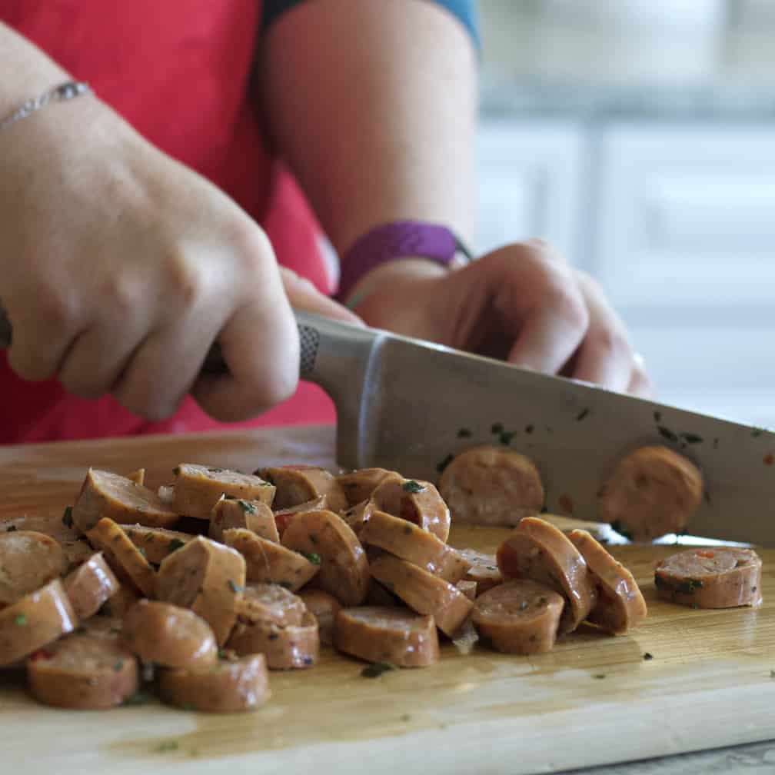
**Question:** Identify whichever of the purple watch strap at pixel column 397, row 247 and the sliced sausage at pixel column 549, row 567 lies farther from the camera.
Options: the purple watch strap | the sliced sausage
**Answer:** the purple watch strap

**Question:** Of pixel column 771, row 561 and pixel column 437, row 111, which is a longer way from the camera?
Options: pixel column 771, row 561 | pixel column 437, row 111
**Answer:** pixel column 437, row 111

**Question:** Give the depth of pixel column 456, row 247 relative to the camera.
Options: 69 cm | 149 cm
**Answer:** 69 cm

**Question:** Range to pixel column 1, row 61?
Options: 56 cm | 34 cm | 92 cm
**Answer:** 56 cm

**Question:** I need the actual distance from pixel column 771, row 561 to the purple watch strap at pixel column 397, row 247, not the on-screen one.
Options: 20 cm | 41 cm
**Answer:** 20 cm

